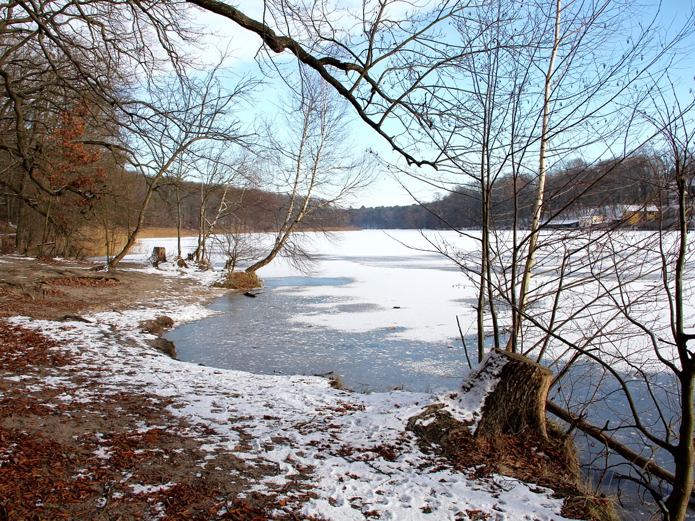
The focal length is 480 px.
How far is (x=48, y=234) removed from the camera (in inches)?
865

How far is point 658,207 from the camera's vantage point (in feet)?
9.78

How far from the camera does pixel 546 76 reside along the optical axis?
443cm

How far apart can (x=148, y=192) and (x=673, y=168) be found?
15.0 meters

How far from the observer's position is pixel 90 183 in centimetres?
1495

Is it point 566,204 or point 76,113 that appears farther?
point 76,113

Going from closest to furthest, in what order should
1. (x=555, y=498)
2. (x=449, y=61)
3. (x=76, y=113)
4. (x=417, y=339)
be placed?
(x=555, y=498) → (x=449, y=61) → (x=76, y=113) → (x=417, y=339)

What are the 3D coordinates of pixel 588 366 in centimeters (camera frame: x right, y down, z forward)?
(350, 154, 710)

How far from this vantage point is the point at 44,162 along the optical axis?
10.1 metres

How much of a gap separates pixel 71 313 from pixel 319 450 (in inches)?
316

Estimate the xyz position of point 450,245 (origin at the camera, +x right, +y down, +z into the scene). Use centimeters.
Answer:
(113, -17, 536)

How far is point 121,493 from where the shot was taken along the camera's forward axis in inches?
106

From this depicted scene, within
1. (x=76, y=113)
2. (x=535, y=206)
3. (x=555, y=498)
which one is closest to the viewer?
(x=555, y=498)

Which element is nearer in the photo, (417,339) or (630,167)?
(630,167)

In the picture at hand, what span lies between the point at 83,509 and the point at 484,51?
406cm

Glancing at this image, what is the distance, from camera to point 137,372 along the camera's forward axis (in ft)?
18.4

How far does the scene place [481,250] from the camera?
16.5ft

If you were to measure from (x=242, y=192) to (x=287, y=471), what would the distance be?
19.1 meters

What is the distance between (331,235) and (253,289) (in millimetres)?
3640

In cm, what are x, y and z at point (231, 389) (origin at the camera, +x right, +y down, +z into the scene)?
(-128, 142, 525)

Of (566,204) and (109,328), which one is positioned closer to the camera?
(566,204)

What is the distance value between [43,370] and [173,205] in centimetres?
1638

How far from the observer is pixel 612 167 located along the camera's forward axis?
354cm
